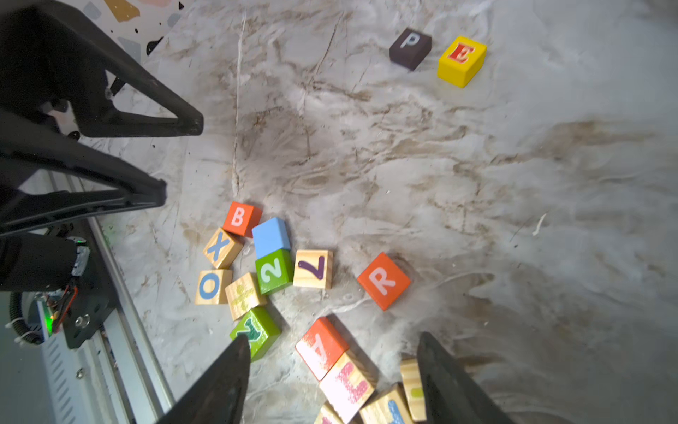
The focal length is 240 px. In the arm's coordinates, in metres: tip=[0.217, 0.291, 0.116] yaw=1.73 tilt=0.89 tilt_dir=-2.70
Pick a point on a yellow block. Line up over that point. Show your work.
Yellow block: pixel (408, 365)
Spot straight below the gripper: (377, 329)
Error right in the image ~ 0.022 m
Error up in the image ~ -0.019 m
Image right, in the arm's axes = (cos(yaw), sin(yaw)) = (cos(1.73), sin(1.73)) = (-0.159, 0.987)
Image up, in the arm's axes = (-sin(yaw), cos(yaw)) = (-0.987, -0.159)
Move = error right * image right + error up * image up = 0.022 * (-0.159, 0.987) + (-0.019) * (-0.987, -0.159) = (0.015, 0.025) m
New position = tip + move = (0.217, 0.291) + (0.015, 0.025) = (0.232, 0.316) m
Distance to move = sqrt(0.015**2 + 0.025**2) = 0.029 m
Already lined up (within 0.02 m)? 0.029 >= 0.02, so no
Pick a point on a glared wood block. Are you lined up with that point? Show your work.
Glared wood block: pixel (314, 261)
Spot straight below the gripper: (377, 329)
Error right in the image ~ -0.047 m
Error up in the image ~ 0.049 m
Image right, in the arm's axes = (cos(yaw), sin(yaw)) = (cos(1.73), sin(1.73)) = (-0.159, 0.987)
Image up, in the arm's axes = (-sin(yaw), cos(yaw)) = (-0.987, -0.159)
Move = error right * image right + error up * image up = -0.047 * (-0.159, 0.987) + 0.049 * (-0.987, -0.159) = (-0.041, -0.054) m
New position = tip + move = (0.217, 0.291) + (-0.041, -0.054) = (0.176, 0.237) m
Distance to move = sqrt((-0.041)**2 + (-0.054)**2) = 0.068 m
Lined up (within 0.02 m)? 0.068 >= 0.02, so no
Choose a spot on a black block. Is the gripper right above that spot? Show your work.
Black block: pixel (410, 47)
Spot straight below the gripper: (377, 329)
Error right in the image ~ 0.051 m
Error up in the image ~ 0.238 m
Image right, in the arm's axes = (cos(yaw), sin(yaw)) = (cos(1.73), sin(1.73)) = (-0.159, 0.987)
Image up, in the arm's axes = (-sin(yaw), cos(yaw)) = (-0.987, -0.159)
Move = error right * image right + error up * image up = 0.051 * (-0.159, 0.987) + 0.238 * (-0.987, -0.159) = (-0.243, 0.012) m
New position = tip + move = (0.217, 0.291) + (-0.243, 0.012) = (-0.026, 0.303) m
Distance to move = sqrt((-0.243)**2 + 0.012**2) = 0.243 m
Lined up (within 0.02 m)? 0.243 >= 0.02, so no
